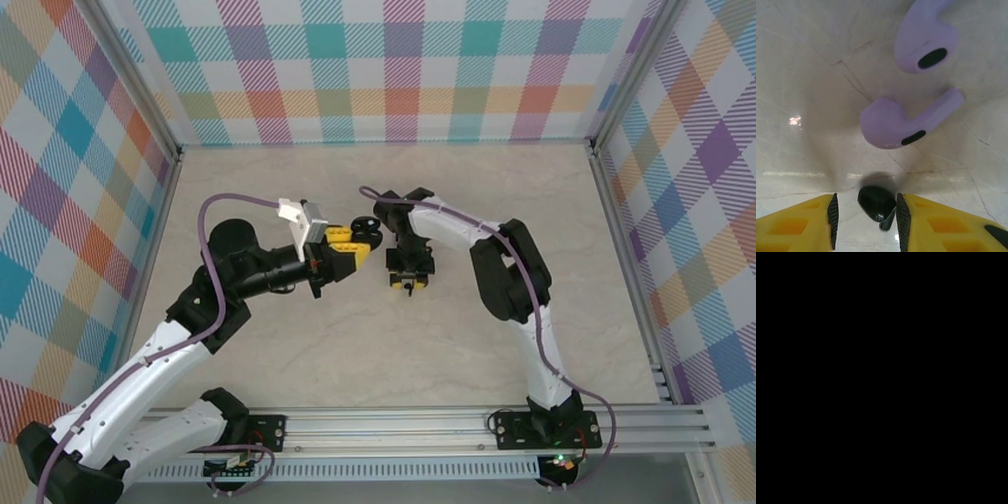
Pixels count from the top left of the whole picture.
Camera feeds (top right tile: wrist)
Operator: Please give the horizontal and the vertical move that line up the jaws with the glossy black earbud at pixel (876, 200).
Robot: 0.4 cm to the right and 0.4 cm up.
